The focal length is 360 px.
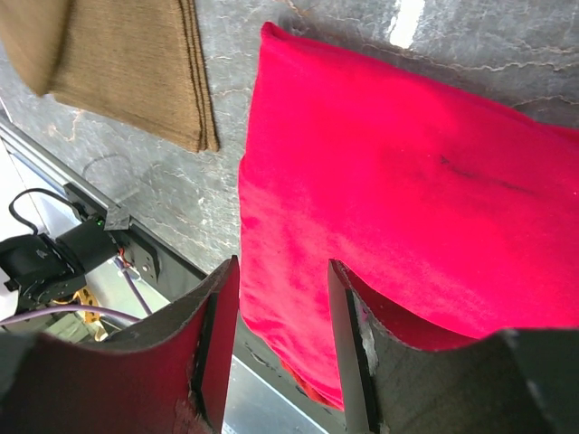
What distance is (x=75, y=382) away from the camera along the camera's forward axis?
4.0cm

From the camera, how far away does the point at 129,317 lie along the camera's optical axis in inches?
21.66

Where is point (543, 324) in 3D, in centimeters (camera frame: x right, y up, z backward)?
(10.8, -4.5, -14.8)

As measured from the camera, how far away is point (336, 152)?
0.176m

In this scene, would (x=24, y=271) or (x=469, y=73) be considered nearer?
(x=469, y=73)

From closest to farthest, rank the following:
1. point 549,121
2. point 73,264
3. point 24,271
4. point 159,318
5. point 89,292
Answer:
point 159,318, point 549,121, point 24,271, point 73,264, point 89,292

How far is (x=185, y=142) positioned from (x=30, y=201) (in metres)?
0.626

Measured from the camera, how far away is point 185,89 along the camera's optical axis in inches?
9.94

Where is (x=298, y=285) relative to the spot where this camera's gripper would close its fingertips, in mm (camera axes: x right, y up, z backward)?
(9, -28, -106)

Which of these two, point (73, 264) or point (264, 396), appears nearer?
point (73, 264)

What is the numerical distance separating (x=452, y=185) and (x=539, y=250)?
41 millimetres

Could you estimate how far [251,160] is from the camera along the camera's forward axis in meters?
0.213

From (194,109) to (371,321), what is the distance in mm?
219

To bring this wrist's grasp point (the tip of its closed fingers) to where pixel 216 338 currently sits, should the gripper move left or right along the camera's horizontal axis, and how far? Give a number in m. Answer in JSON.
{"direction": "left", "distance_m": 0.018}

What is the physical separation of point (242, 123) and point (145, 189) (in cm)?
19.3

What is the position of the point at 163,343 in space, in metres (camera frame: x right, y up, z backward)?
(-0.024, -0.024, -0.066)

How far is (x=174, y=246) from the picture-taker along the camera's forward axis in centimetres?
42.1

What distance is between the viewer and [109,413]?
0.048 metres

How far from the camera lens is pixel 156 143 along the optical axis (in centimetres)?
32.3

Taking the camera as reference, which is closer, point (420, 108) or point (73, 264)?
point (420, 108)

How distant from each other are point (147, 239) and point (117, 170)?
98mm

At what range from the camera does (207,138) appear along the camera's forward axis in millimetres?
268

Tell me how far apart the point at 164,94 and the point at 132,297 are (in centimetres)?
49.0

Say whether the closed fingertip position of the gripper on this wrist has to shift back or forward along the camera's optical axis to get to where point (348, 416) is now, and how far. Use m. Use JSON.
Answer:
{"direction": "back", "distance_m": 0.046}

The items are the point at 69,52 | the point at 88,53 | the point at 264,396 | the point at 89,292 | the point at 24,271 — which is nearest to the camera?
the point at 88,53

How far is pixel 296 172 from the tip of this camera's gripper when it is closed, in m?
0.065

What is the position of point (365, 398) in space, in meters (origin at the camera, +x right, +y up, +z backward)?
(0.018, -0.042, -0.081)
